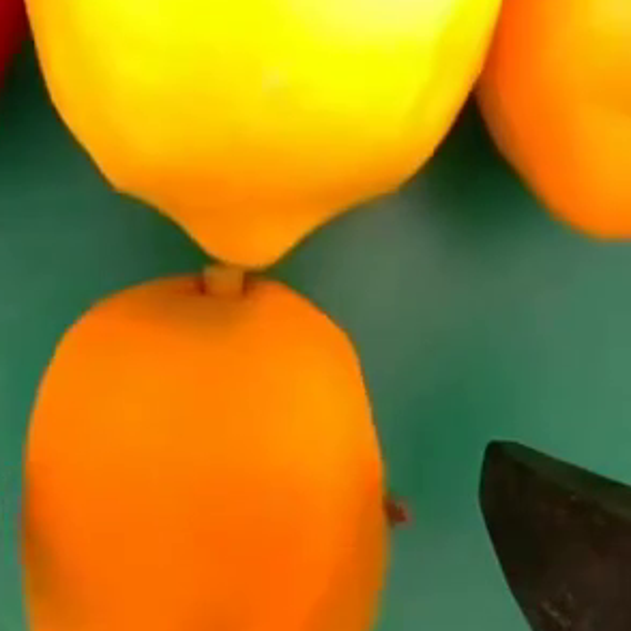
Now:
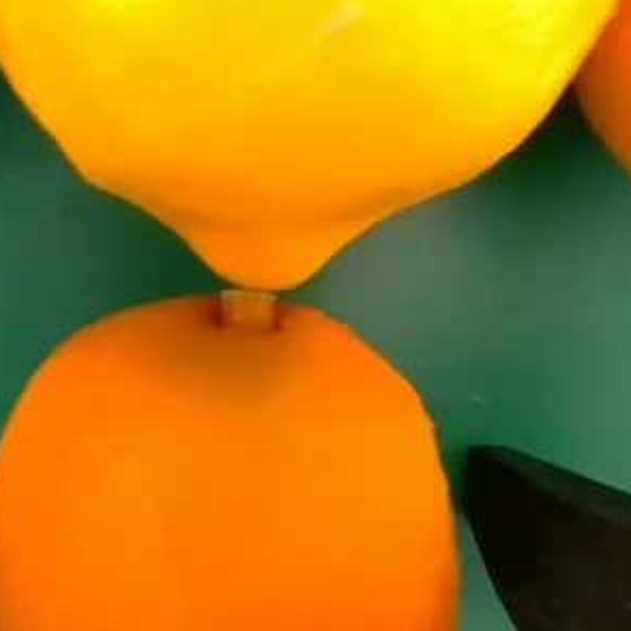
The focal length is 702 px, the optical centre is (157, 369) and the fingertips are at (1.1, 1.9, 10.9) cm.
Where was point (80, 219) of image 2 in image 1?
[111, 225]
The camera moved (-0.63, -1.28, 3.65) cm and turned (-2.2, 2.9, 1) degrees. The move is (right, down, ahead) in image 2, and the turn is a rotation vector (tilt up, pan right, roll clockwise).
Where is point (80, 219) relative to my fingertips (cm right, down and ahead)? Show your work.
Match in image 1: (111, 225)
Lens distortion: small
With the camera's turn undone = (111, 225) rotated by (2.2, -2.9, -1) degrees = (72, 197)
Shift in y = 197 - 219 = -22 px
Pixels from centre = 197 - 369 = -172 px
Depth = (focal length * move down - pixels from centre * move ahead) / shift = (702 * (-1.28) - (-172) * 3.65) / (-22) = (-898.56 - (-627.8)) / (-22) = -270.76 / (-22) = 12.3 cm
Right of the camera = (x - centre x) * depth / focal length = (80 - 157) * 12.3 / 702 = -1.3 cm
Down from the camera = (y - centre y) * depth / focal length = (219 - 369) * 12.3 / 702 = -2.6 cm
From the fingertips = (right, down, depth) - fingertips = (-1.3, -2.6, 12.3) - (1.1, 1.9, 10.9) = (-2.4, -4.5, 1.4) cm
Between the fingers? no
